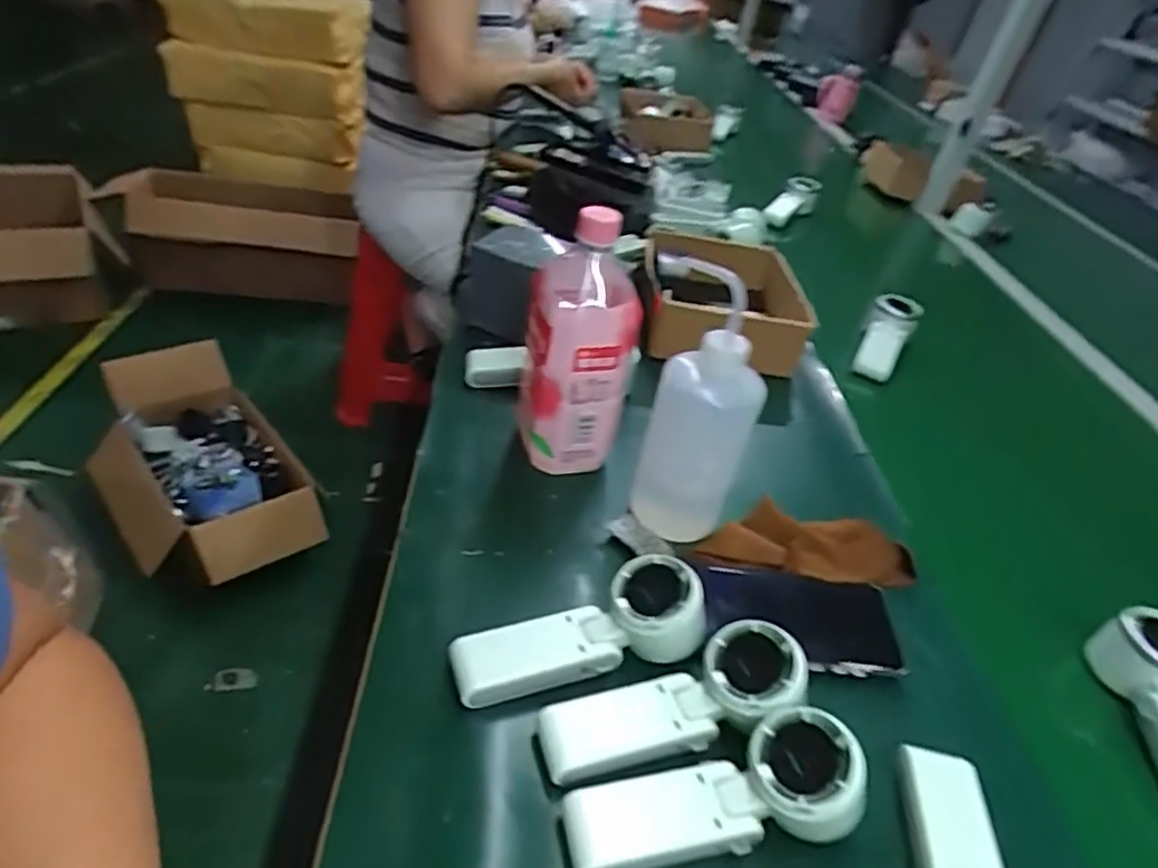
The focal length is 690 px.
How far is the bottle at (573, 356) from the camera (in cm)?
57.1
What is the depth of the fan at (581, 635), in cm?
44.8
